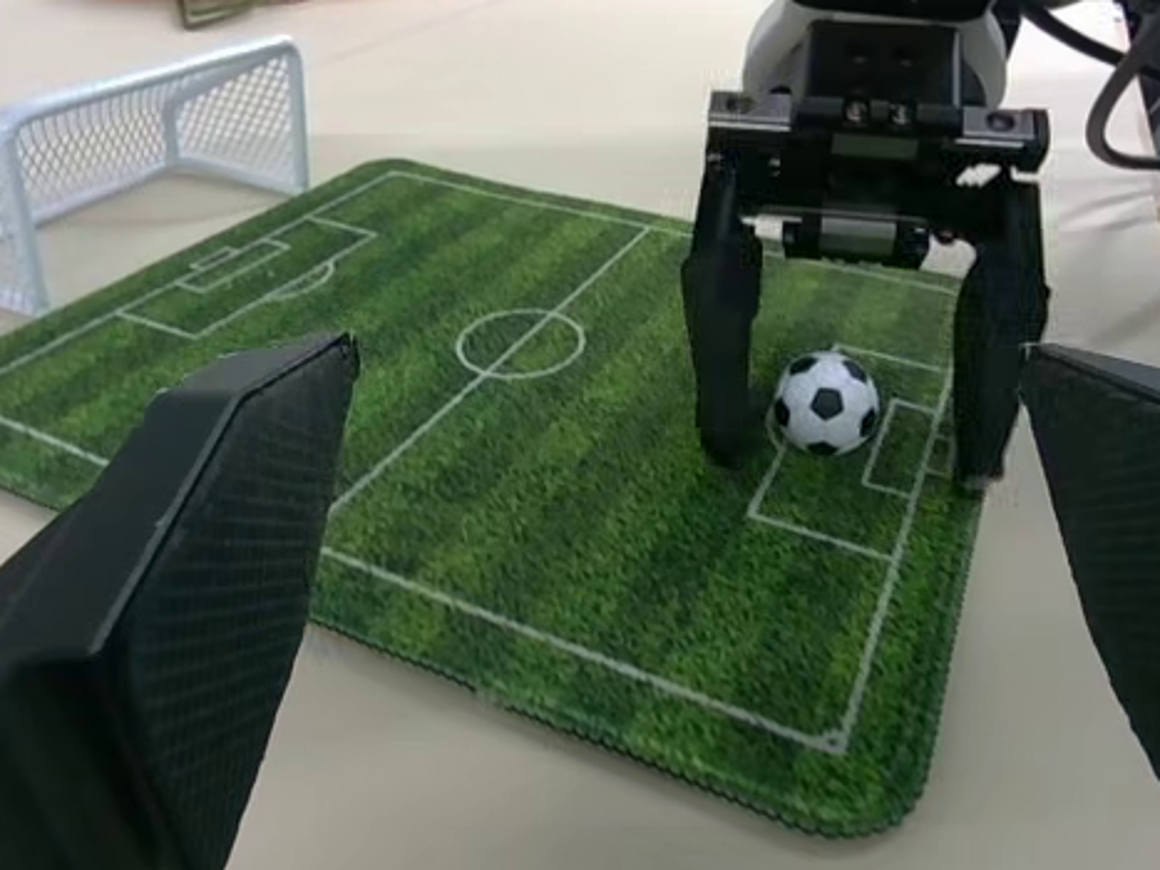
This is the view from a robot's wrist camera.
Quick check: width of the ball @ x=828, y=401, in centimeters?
2.3 centimeters
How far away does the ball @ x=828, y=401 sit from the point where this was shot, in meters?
0.216 meters
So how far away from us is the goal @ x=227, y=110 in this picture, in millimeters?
376 millimeters
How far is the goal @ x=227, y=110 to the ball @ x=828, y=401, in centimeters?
27.2 centimeters
